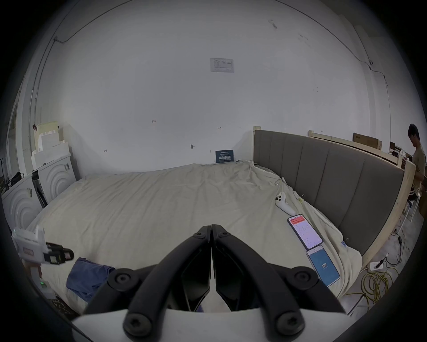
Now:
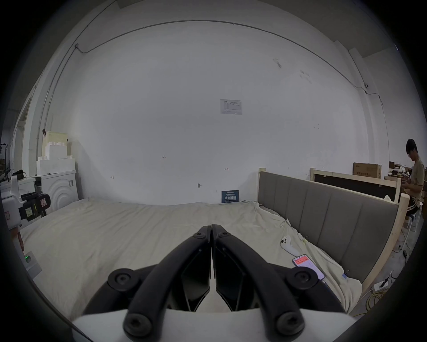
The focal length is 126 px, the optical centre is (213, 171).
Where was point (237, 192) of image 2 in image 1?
[231, 151]
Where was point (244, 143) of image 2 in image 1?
[237, 101]
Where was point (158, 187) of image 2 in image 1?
[151, 152]
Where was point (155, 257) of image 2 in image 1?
[146, 219]
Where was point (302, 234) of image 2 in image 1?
[298, 193]
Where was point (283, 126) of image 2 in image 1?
[279, 85]
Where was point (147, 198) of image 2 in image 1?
[141, 165]
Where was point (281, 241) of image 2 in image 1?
[276, 198]
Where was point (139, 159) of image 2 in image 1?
[130, 127]
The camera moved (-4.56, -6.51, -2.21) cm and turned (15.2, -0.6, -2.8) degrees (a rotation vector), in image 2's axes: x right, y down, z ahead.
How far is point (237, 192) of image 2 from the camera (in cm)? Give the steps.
Match in image 1: (231, 151)
Lens distortion: small
Without the rotation = (231, 151) rotated by (-15.2, 0.6, 2.8) degrees = (232, 186)
Disparity in y = 186 − 192 = -6 px, too small to triangulate
Depth ≈ 125.5 cm
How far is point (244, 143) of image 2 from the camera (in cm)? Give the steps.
Match in image 1: (237, 101)
Lens distortion: too large to triangulate
Depth ≈ 122.2 cm
